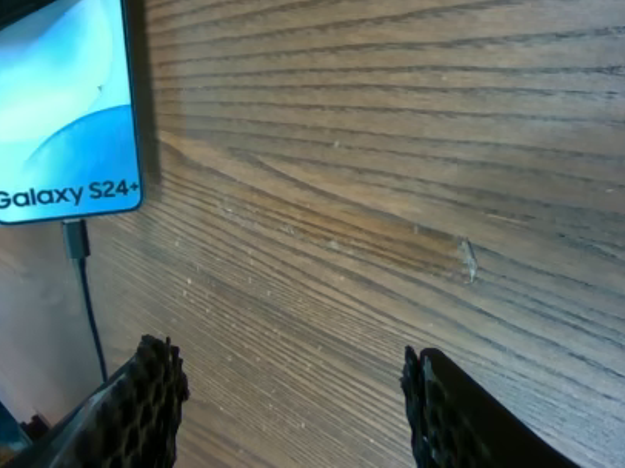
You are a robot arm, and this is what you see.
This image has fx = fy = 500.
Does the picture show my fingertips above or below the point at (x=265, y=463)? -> Above.
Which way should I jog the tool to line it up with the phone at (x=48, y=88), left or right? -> Left!
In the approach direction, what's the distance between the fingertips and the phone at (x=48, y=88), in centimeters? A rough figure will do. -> About 16 cm.
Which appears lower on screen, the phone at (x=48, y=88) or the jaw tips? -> The jaw tips.
